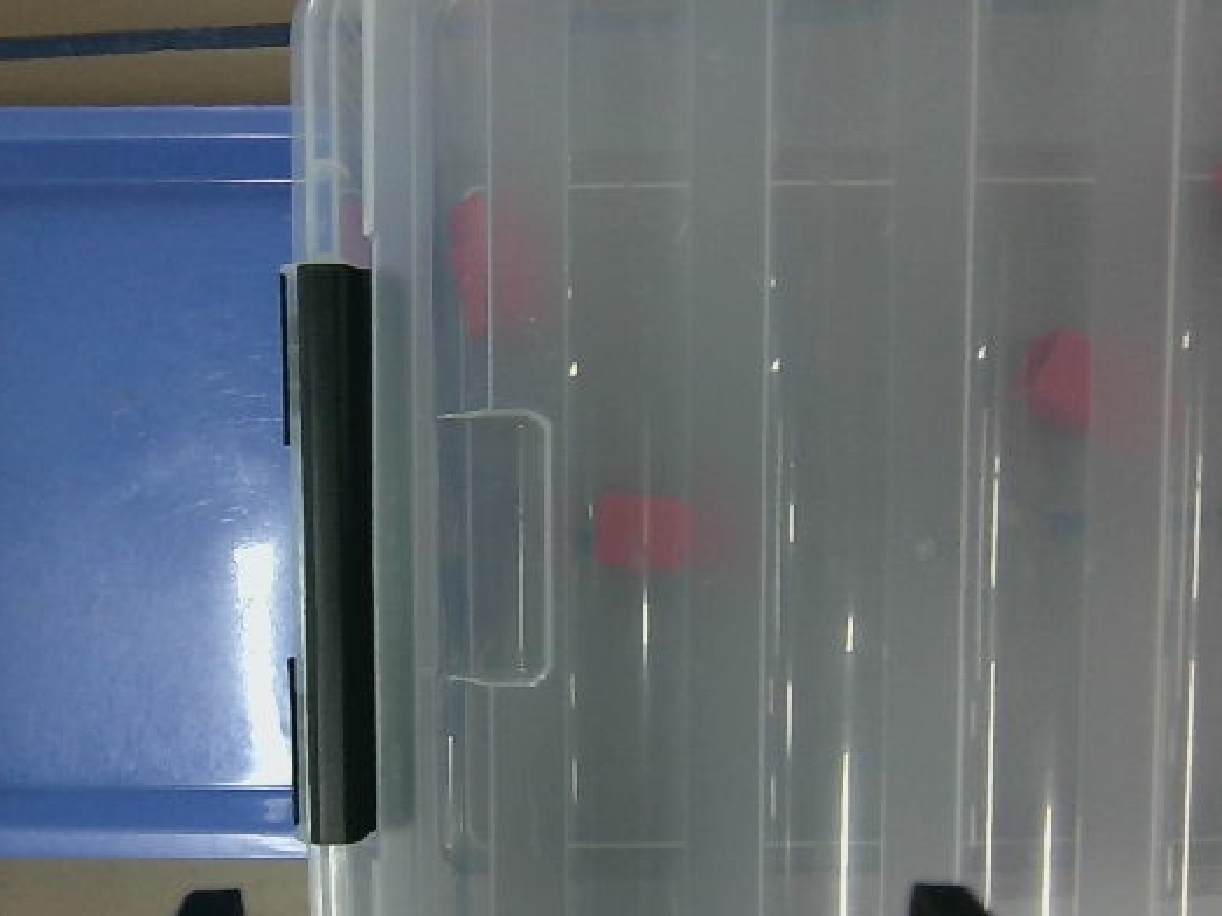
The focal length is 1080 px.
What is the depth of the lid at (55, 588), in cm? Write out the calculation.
Physical size ≈ 33.5 cm
Endpoints: (46, 110), (60, 853)
Size in pixels = √((60 − 46)² + (853 − 110)²) = 743 px
Depth = focal length × physical size / size in pixels = 1080 × 33.5 / 743 = 48.7 cm
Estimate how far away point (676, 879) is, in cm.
36.5
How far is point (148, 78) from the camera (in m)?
0.498
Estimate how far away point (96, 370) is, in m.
0.504
